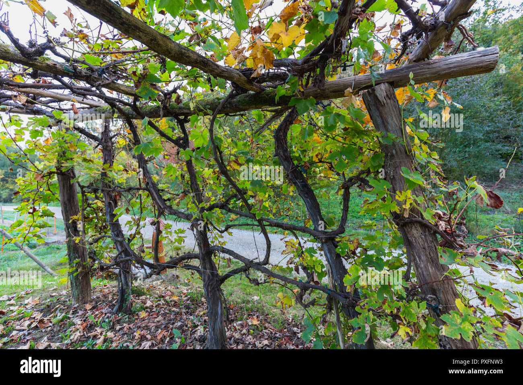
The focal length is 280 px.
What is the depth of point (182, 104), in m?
2.252
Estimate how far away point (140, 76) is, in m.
1.846
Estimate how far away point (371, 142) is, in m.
1.707
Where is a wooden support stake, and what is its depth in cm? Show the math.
Pixel: (413, 231)
Edge pixels: (375, 87), (455, 346)
Size in pixels = √((455 - 375)² + (346 - 87)²) = 271 px
True size ≈ 165.0 cm
Depth = focal length × true size / size in pixels = 280 × 165.0 / 271 = 170.5 cm
